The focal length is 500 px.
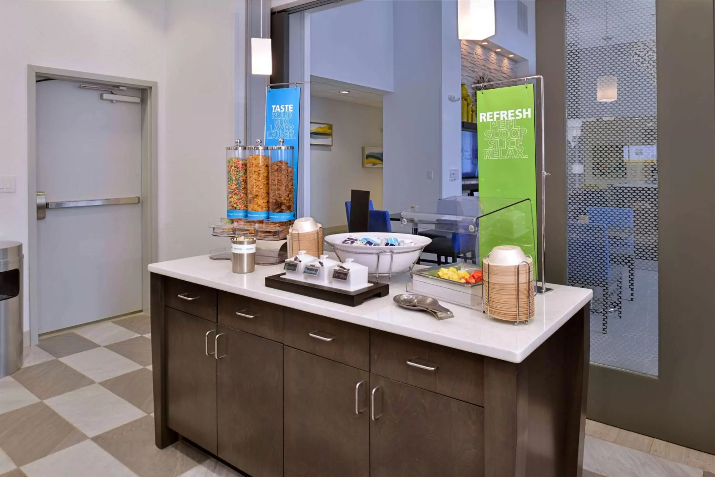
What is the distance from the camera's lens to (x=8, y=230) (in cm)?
366

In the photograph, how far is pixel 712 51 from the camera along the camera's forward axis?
2279mm

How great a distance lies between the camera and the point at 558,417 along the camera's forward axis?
5.71 feet

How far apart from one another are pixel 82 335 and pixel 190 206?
1361 millimetres

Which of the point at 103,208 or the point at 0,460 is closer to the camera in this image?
the point at 0,460

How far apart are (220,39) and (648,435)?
399 centimetres

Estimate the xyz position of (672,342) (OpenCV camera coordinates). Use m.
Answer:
(1.54, 0.51, 2.46)

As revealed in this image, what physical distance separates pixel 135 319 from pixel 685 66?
174 inches

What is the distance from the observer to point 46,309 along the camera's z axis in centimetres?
409

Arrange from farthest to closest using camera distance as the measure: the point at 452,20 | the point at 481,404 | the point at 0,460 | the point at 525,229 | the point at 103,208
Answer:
the point at 452,20
the point at 103,208
the point at 0,460
the point at 525,229
the point at 481,404

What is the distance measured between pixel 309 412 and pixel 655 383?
182cm

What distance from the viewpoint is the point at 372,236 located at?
222 cm

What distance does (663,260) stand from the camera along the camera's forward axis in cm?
246

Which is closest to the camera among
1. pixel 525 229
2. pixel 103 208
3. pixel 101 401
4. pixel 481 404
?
pixel 481 404

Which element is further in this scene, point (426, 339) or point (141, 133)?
point (141, 133)

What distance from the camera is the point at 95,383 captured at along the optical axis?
318 cm

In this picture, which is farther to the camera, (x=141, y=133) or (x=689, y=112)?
(x=141, y=133)

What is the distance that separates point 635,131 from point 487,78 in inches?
206

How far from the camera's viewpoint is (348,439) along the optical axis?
1.66 metres

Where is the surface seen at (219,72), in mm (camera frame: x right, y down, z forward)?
(-1133, -1358, 4109)

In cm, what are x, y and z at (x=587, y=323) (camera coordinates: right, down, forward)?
(83, 31, 181)

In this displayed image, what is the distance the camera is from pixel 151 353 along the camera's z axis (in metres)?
3.53

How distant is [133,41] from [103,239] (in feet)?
5.70
